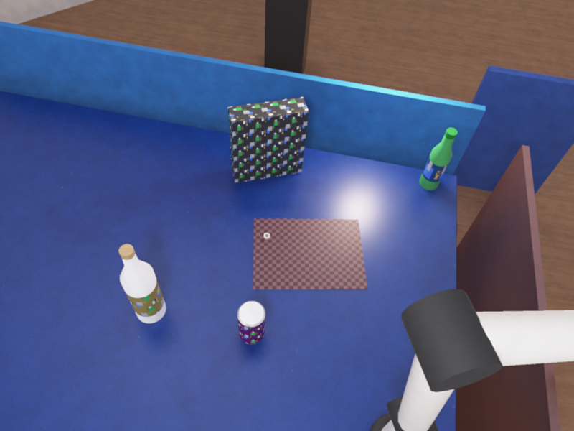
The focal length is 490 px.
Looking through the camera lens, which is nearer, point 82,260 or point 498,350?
point 498,350

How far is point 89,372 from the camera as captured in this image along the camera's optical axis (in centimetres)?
118.6

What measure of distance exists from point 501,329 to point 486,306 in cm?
103.1

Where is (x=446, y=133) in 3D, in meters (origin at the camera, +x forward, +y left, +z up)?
(1.392, -0.451, 0.232)

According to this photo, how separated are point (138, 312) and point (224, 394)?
291mm

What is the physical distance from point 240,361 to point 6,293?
641mm

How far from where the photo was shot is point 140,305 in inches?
46.31

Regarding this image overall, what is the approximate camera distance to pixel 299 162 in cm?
153.4

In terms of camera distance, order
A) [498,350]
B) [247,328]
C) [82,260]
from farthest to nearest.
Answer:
1. [82,260]
2. [247,328]
3. [498,350]

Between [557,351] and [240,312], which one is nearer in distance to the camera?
[557,351]

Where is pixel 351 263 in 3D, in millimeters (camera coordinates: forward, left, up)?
(1394, -184, -135)

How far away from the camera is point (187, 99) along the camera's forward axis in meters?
1.674

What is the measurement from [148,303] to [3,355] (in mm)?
382

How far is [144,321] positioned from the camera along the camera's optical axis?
1.258 m

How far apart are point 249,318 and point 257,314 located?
2.0 centimetres

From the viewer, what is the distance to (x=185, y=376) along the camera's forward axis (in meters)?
1.192

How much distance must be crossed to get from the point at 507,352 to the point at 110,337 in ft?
3.244

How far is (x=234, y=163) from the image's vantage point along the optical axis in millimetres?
1463

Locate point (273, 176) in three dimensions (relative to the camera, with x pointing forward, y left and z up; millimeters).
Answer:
(1557, 44, 124)

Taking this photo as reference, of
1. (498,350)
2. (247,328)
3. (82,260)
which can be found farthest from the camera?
(82,260)

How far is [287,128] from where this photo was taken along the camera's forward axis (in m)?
1.396

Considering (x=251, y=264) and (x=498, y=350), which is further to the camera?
(x=251, y=264)

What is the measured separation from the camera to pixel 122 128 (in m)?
1.648
